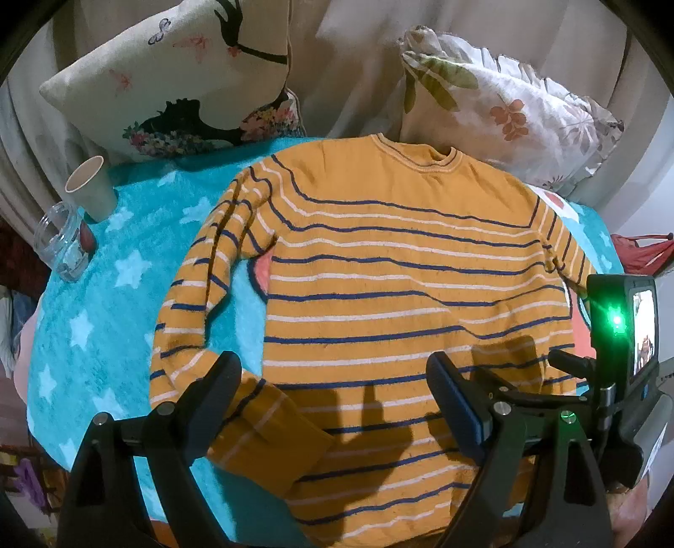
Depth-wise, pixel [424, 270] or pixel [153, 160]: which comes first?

Pixel [424, 270].

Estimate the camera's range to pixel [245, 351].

~219 millimeters.

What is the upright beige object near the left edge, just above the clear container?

A cup

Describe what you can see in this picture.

A mustard sweater with navy and white stripes is laid out on a turquoise star-patterned blanket, with two decorated pillows behind it, a cup and a clear container to the left, and black gripper parts in the foreground.

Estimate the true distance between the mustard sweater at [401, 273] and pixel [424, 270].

~32 millimeters.

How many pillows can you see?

Two

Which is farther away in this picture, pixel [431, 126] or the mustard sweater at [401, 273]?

Pixel [431, 126].

